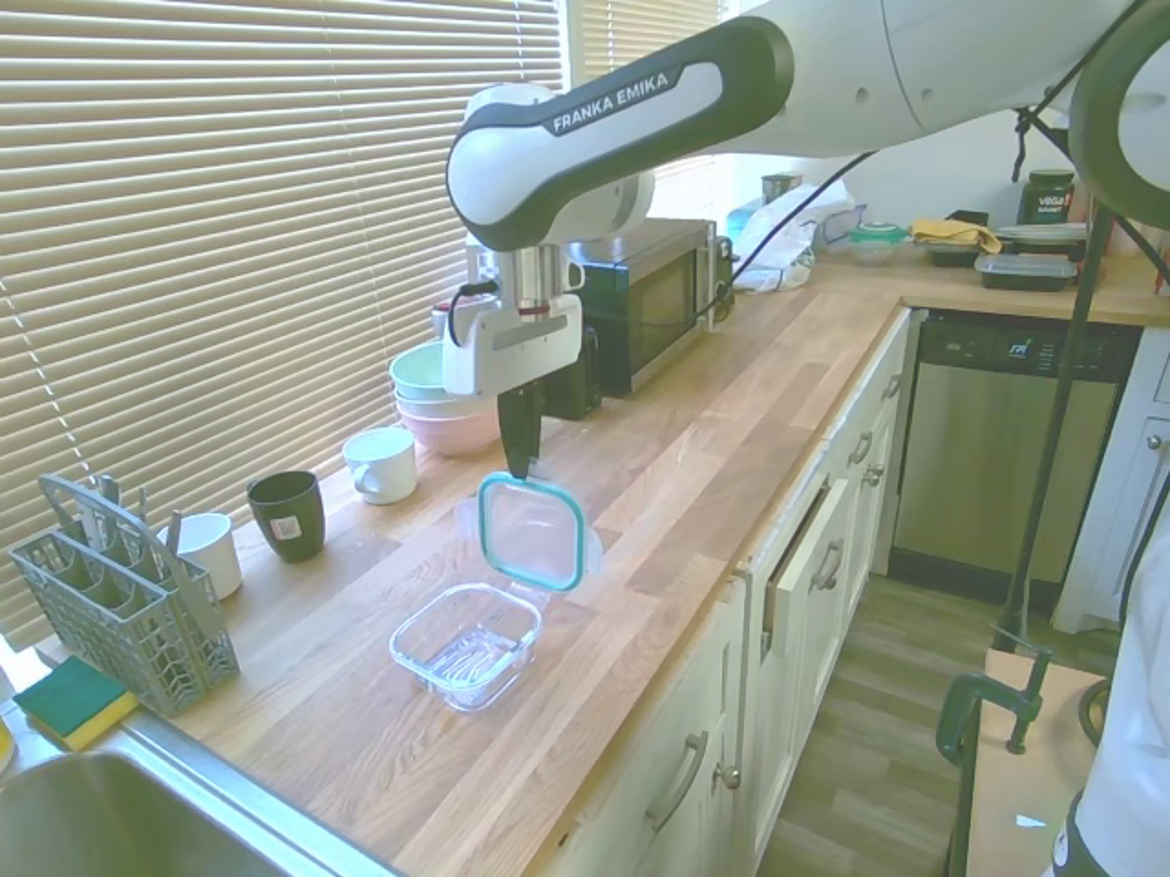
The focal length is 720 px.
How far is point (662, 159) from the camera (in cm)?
44.1
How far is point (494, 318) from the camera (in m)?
0.61
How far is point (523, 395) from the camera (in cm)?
68.8
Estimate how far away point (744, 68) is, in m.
0.40
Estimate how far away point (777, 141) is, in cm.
42.8
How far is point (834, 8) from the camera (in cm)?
39.0
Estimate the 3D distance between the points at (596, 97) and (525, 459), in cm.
35.9
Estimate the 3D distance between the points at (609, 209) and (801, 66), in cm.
18.6
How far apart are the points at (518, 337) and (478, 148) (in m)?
0.20
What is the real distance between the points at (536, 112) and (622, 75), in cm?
6.5
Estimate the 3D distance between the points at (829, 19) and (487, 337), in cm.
33.8
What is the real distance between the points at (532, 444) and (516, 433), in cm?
2.5
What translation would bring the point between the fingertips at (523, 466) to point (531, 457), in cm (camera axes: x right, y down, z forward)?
0.8, -0.9, -1.0
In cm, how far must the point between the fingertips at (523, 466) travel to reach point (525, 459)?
1.9
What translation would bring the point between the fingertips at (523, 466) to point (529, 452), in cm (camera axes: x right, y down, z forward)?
0.7, -1.5, -1.4
